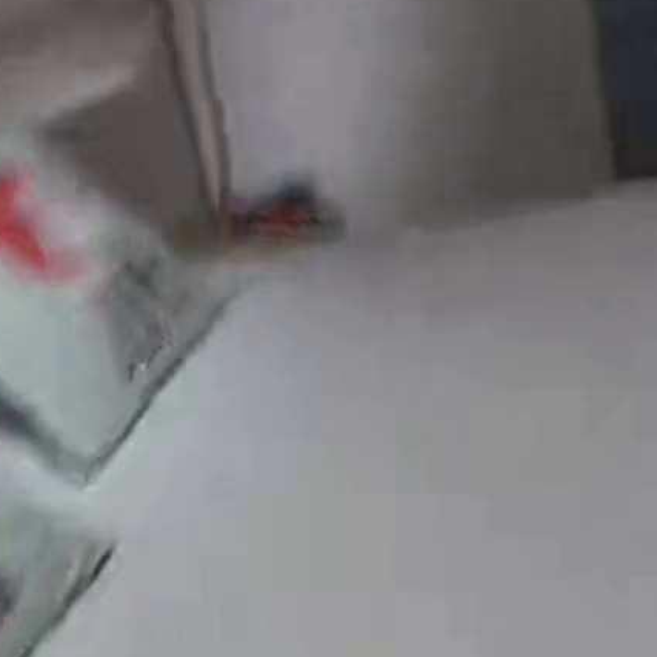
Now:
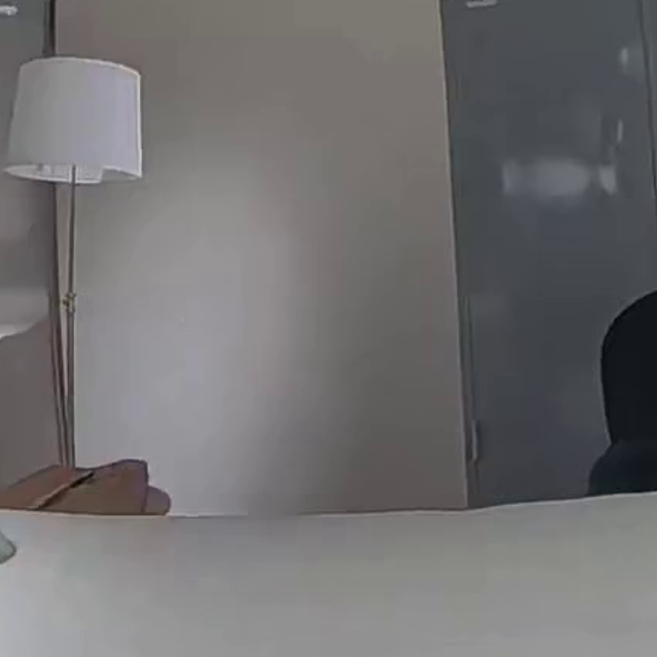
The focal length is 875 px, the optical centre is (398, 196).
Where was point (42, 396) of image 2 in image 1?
[176, 124]
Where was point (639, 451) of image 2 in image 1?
out of view
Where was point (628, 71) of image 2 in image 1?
out of view
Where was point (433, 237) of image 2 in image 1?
out of view
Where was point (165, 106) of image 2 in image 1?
out of view
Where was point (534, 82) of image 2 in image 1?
out of view
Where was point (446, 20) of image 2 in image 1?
out of view
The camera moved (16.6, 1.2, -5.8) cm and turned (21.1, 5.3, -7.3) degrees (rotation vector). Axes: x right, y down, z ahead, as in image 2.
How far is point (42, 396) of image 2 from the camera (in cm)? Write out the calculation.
Match in image 1: (176, 124)
Lens distortion: too large to triangulate
Estimated depth ≈ 258.4 cm
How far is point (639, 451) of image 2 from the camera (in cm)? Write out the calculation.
Match in image 1: out of view, so can't triangulate
Estimated depth ≈ 187.7 cm
